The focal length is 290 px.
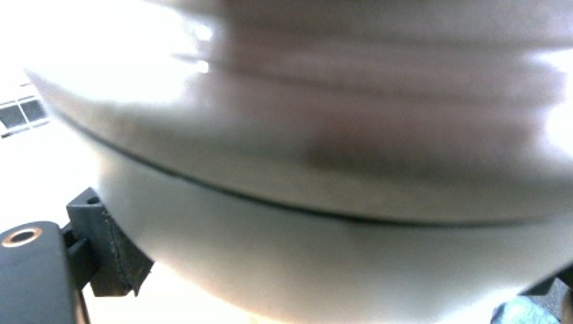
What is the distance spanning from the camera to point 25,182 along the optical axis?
12.95 inches

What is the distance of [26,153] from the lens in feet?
1.198
